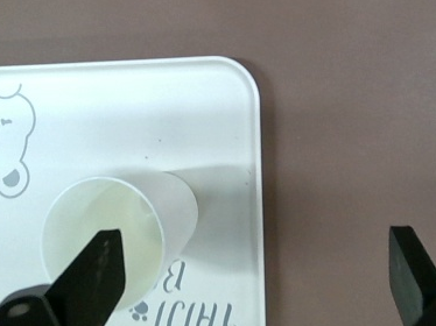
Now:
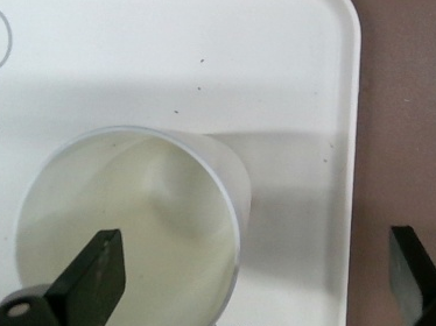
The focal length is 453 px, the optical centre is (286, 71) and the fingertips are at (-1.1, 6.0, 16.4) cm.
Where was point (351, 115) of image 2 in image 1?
[257, 152]
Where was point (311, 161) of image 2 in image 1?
[238, 184]
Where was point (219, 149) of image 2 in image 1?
[174, 181]
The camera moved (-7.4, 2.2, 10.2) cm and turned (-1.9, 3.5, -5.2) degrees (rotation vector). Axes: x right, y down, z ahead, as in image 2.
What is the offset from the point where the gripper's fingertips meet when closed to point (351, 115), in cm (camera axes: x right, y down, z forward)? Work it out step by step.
Match in image 1: (257, 152)
Lens distortion: small
With the camera's turn undone = (257, 152) rotated by (1.9, -3.5, 5.2) degrees = (223, 133)
Disparity in x = 223 - 351 = -128 px
Pixels from centre = 223 - 286 = -63 px
Depth = (focal length * move right - pixels from centre * move ahead) / disparity = (453 * (-7.4) - (-63) * 10.2) / (-128) = (-3352.2 - (-642.6)) / (-128) = -2709.6 / (-128) = 21.2 cm
Right of the camera = (x - centre x) * depth / focal length = (351 - 286) * 21.2 / 453 = 3.0 cm
Down from the camera = (y - centre y) * depth / focal length = (115 - 71) * 21.2 / 453 = 2.1 cm
Offset = (right, down, depth) - fingertips = (3.0, 2.1, 21.2) - (-1.1, 6.0, 16.4) = (4.1, -3.9, 4.8) cm
Between the fingers? no
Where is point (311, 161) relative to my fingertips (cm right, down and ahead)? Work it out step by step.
Match in image 1: (238, 184)
Lens distortion: small
With the camera's turn undone = (238, 184) rotated by (1.9, -3.5, 5.2) degrees = (201, 163)
Disparity in x = 201 - 311 = -110 px
Pixels from centre = 201 - 286 = -85 px
Depth = (focal length * move right - pixels from centre * move ahead) / disparity = (453 * (-7.4) - (-85) * 10.2) / (-110) = (-3352.2 - (-867)) / (-110) = -2485.2 / (-110) = 22.6 cm
Right of the camera = (x - centre x) * depth / focal length = (311 - 286) * 22.6 / 453 = 1.2 cm
Down from the camera = (y - centre y) * depth / focal length = (161 - 71) * 22.6 / 453 = 4.5 cm
Offset = (right, down, depth) - fingertips = (1.2, 4.5, 22.6) - (-1.1, 6.0, 16.4) = (2.3, -1.5, 6.2) cm
Between the fingers? no
